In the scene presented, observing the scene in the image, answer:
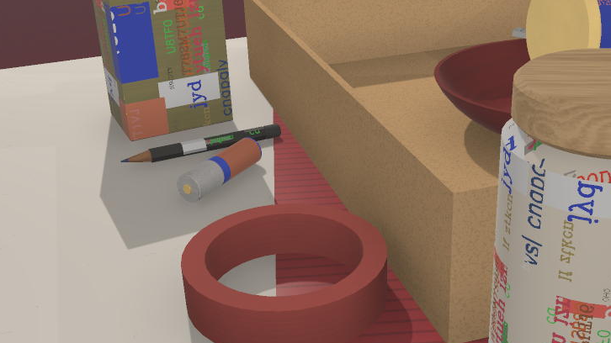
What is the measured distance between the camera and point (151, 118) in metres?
0.580

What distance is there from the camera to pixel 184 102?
586mm

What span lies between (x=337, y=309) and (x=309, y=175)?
0.583 ft

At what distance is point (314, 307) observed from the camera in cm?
34.0

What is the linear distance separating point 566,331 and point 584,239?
32 millimetres

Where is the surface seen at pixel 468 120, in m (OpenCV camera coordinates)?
(0.117, -0.037, 0.576)

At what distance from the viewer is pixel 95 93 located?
2.234ft

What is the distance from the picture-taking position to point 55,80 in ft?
2.362

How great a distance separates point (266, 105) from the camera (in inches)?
25.01

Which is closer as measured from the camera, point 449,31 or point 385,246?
point 385,246

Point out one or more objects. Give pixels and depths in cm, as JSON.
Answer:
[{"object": "pencil", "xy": [204, 144], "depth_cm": 55.0}, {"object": "battery", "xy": [219, 169], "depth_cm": 49.6}]

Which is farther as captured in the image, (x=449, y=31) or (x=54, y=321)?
(x=449, y=31)

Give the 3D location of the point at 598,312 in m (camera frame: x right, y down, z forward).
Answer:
(0.085, 0.041, 0.233)

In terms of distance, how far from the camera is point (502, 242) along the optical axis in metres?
0.253

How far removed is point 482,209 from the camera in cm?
32.5

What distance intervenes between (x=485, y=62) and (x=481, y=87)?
0.024m

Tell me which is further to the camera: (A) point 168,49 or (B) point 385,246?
(A) point 168,49

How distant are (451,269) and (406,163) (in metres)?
0.055
